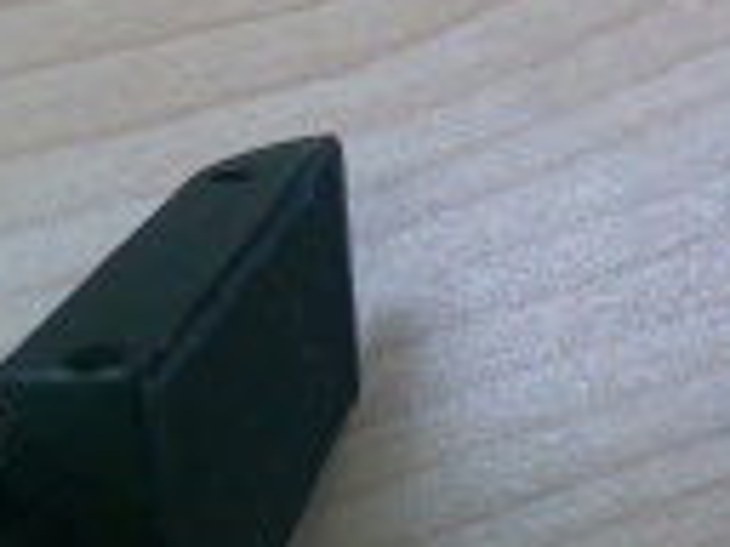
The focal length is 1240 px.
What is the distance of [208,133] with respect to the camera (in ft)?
0.407

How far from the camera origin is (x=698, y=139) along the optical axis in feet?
0.373

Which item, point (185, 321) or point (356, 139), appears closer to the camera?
point (185, 321)

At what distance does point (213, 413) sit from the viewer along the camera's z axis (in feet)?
0.245

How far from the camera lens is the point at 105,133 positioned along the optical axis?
4.96 inches

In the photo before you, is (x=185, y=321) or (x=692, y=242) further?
(x=692, y=242)

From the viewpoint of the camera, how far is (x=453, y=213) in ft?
0.380

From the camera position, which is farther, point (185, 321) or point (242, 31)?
point (242, 31)

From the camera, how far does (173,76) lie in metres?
0.128

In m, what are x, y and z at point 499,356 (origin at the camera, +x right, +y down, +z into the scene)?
(0.012, 0.007, 0.109)

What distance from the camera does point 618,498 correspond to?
0.102 m

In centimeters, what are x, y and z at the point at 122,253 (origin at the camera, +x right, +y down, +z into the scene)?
(-1.4, -0.1, 8.1)

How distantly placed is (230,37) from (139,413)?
68 mm

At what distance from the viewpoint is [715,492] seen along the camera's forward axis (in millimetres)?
101

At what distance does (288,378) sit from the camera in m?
0.085

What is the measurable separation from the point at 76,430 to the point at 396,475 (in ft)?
0.140

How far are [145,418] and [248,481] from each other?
0.013m

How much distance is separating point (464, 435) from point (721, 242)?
29 mm

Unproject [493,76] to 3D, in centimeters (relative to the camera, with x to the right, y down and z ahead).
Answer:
(1.3, -1.9, 12.1)

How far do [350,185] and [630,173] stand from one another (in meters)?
0.026

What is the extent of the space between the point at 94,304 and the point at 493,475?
4.3 centimetres
